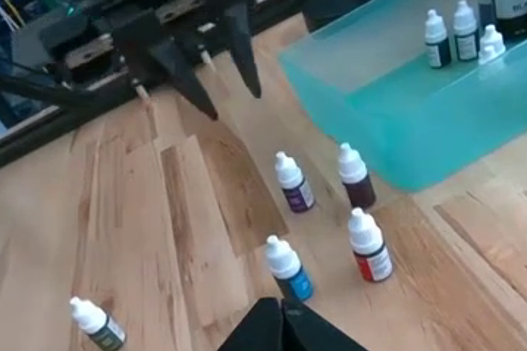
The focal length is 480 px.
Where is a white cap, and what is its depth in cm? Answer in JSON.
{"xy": [366, 232], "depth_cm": 26.1}
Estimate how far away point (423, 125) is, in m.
0.29
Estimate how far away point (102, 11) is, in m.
0.30
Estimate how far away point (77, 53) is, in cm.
30.3
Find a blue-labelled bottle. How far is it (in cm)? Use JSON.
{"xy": [294, 282], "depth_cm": 28.1}
